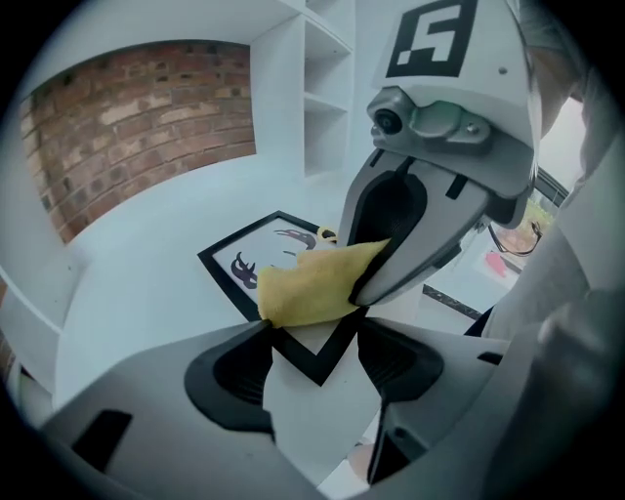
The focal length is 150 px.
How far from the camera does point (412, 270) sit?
0.277ft

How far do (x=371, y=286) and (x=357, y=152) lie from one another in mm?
610

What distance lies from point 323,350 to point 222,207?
34.1cm

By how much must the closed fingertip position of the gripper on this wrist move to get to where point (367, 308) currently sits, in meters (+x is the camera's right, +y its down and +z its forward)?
(0.041, 0.000, 0.014)

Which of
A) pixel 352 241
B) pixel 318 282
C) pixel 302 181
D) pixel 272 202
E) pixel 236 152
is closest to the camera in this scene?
pixel 318 282

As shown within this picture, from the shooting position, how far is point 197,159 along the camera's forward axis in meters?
0.387

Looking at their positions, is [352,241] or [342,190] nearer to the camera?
[352,241]

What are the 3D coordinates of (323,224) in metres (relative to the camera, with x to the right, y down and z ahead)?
(0.017, -0.041, 0.243)

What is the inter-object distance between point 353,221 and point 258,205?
0.240 metres

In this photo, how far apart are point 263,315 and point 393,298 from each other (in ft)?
0.323

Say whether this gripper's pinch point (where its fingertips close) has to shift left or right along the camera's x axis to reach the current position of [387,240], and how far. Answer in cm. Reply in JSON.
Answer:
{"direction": "right", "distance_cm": 4.9}

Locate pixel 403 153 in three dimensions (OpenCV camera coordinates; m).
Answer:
(0.072, -0.077, 0.096)

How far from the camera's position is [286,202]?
30.9 cm

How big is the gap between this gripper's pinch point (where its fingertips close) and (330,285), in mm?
34

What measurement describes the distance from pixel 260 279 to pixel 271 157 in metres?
0.496

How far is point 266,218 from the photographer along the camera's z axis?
24.4cm

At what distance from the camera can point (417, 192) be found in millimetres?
87

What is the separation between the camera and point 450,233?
0.067 metres

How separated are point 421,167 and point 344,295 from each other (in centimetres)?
11.3

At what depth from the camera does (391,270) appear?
9.6 centimetres

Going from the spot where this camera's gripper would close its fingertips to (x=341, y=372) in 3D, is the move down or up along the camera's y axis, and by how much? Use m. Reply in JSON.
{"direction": "down", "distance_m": 0.040}

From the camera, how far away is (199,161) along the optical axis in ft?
1.299

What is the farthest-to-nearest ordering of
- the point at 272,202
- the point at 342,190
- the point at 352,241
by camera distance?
the point at 342,190, the point at 272,202, the point at 352,241

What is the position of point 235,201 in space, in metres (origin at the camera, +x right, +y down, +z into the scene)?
(-0.186, -0.112, 0.319)

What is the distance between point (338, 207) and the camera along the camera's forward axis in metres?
0.294

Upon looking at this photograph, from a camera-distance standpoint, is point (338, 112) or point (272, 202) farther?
point (338, 112)

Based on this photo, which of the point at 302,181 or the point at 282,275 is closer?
the point at 282,275
